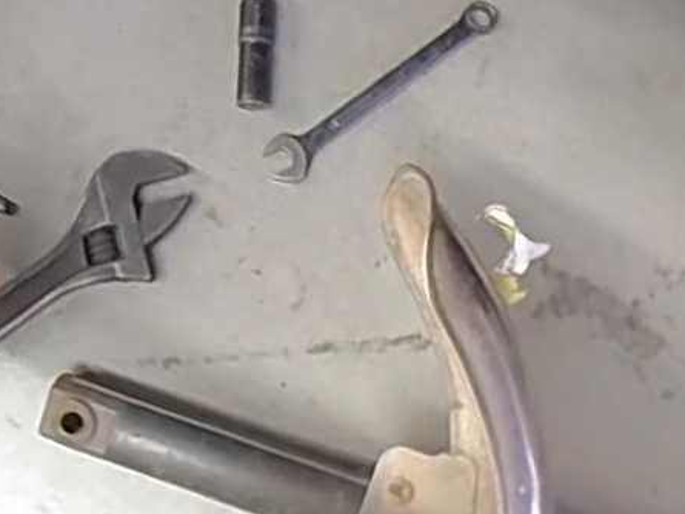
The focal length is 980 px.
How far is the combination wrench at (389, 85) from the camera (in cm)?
61.7
